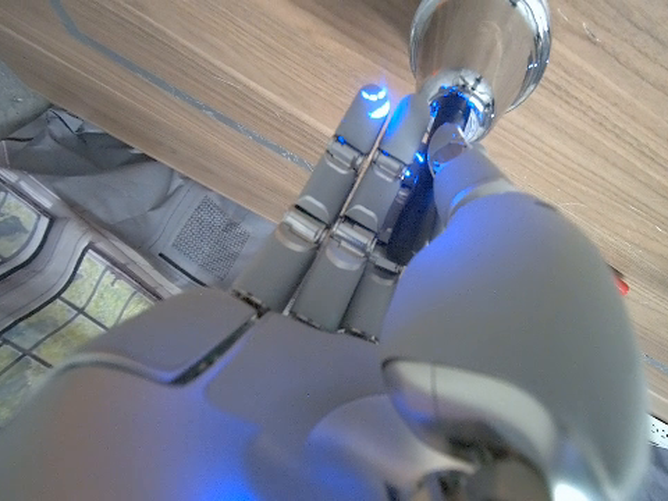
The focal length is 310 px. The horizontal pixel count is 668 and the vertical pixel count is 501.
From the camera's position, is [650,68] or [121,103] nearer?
[650,68]

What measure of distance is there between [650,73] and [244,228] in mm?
616

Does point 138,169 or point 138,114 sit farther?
point 138,169

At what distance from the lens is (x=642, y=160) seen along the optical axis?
18.7cm

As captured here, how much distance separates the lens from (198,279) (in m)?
0.607

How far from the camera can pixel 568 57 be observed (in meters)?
0.166

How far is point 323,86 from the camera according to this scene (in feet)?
0.936

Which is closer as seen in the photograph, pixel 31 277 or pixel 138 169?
pixel 31 277

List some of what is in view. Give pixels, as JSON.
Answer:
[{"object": "handbell", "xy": [479, 52]}]

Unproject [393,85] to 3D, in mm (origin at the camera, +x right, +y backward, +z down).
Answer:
(49, -246, -122)

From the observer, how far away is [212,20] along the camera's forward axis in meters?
0.289

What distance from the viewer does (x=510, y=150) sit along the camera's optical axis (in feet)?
0.777

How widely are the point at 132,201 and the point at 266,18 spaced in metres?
0.481

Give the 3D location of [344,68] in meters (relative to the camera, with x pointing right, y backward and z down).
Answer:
(0.011, -0.258, -0.136)

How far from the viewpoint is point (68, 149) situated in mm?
638

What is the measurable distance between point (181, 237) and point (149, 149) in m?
0.152

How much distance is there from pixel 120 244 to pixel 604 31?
66.5 centimetres

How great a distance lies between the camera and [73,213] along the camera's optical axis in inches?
22.21
